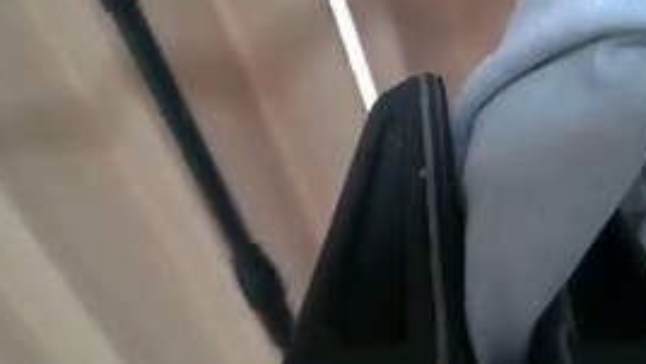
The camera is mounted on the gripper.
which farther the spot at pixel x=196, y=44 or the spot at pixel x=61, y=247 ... the spot at pixel x=61, y=247
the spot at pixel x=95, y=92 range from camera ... 712mm
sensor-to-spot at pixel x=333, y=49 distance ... 711mm
